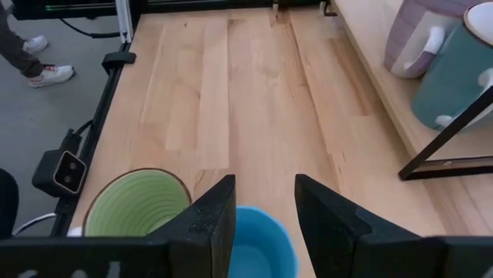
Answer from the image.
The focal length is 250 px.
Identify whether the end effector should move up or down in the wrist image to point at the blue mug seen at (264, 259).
down

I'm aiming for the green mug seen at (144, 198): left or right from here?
left

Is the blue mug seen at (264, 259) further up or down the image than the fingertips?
down

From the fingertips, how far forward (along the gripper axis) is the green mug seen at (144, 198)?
11.1 cm

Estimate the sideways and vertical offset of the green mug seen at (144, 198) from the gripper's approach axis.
left: 10.9 cm, down: 8.1 cm

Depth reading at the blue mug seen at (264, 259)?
27.0 cm

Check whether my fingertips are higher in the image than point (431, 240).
yes

